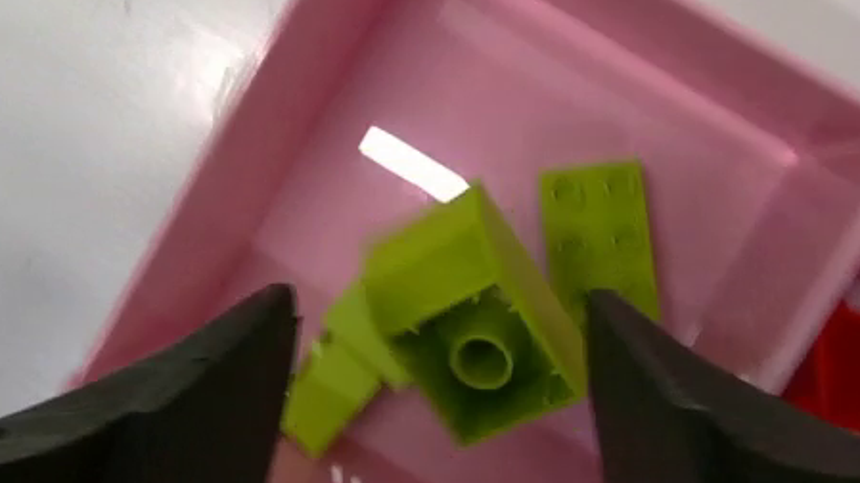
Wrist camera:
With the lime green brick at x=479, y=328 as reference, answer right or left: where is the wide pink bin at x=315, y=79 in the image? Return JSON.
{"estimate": "left"}
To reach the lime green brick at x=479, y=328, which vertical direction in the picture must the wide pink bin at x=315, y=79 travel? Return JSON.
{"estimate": "down"}
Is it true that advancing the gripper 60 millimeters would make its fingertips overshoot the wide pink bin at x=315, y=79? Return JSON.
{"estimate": false}
